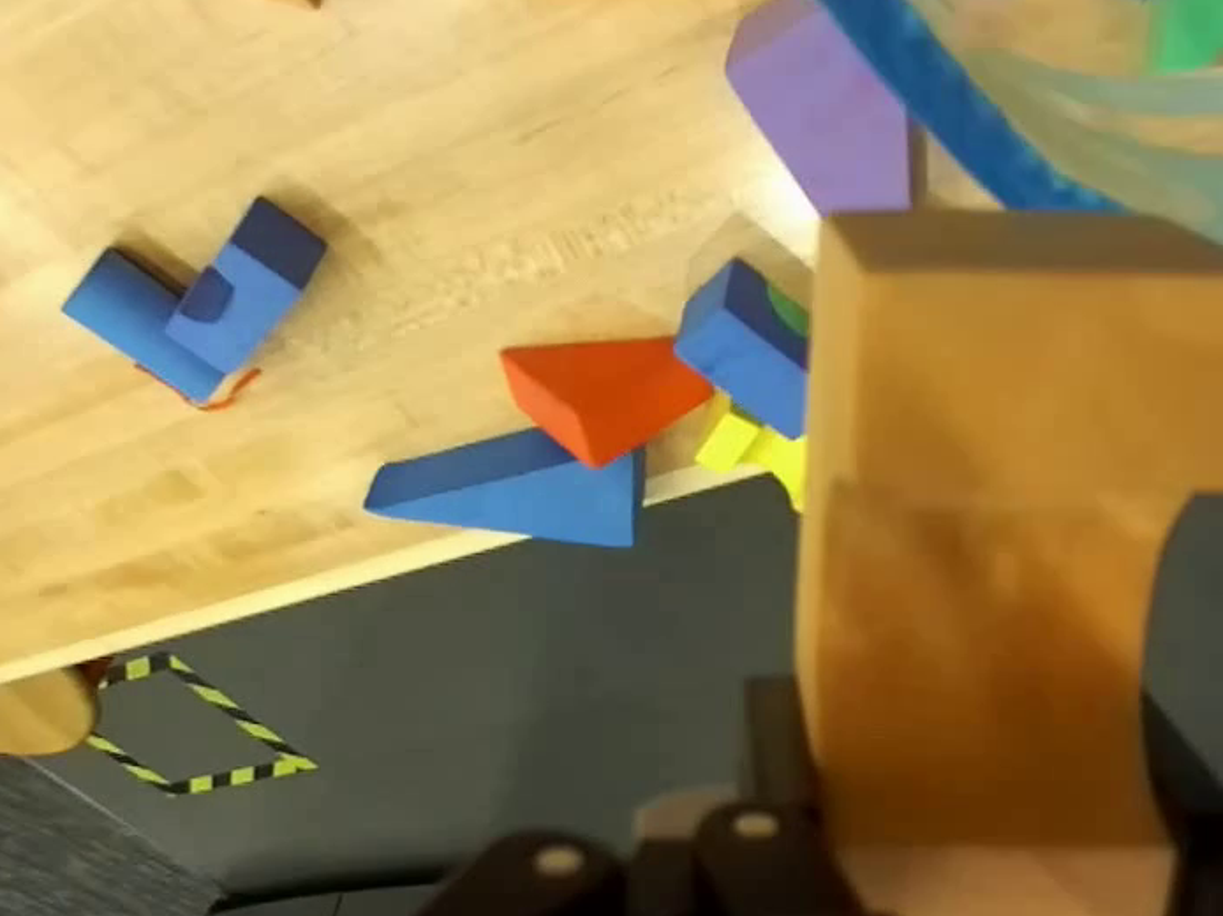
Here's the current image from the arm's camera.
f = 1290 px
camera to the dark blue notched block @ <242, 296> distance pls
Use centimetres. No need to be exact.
about 59 cm
